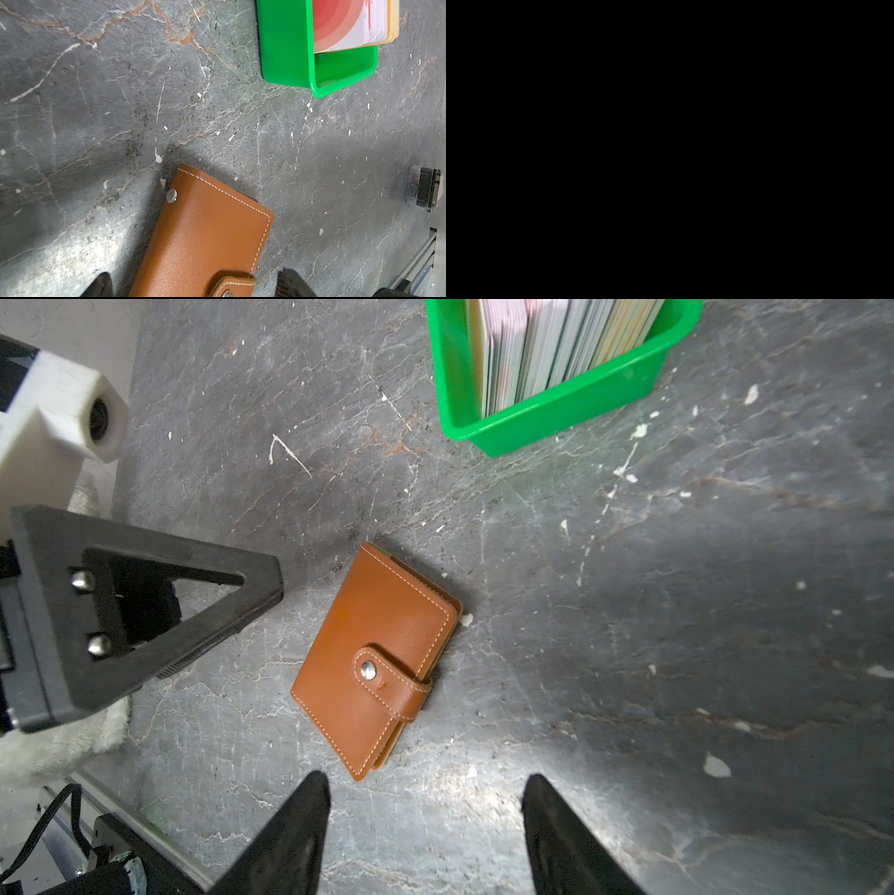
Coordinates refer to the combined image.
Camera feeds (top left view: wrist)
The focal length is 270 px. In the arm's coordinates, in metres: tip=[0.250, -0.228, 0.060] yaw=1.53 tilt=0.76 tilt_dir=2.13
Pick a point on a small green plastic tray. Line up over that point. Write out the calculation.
Small green plastic tray: pixel (281, 9)
Spot straight below the gripper: (129, 239)
Gap right in the picture ≈ 0.079 m
Gap up in the picture ≈ 0.112 m
Picture right, in the arm's axes = (cos(yaw), sin(yaw)) = (cos(1.53), sin(1.53)) = (0.041, 0.999)
Picture up, in the arm's axes = (-sin(yaw), cos(yaw)) = (-0.999, 0.041)
Move = gap right · picture right + gap up · picture up = 0.079 · (0.041, 0.999) + 0.112 · (-0.999, 0.041) = (-0.109, 0.084) m
Target = tip + move = (0.250, -0.228) + (-0.109, 0.084) = (0.141, -0.144) m
Distance to move = √((-0.109)² + 0.084²) = 0.138 m
Lined up already (within 0.02 m)? 0.138 ≥ 0.02, so no
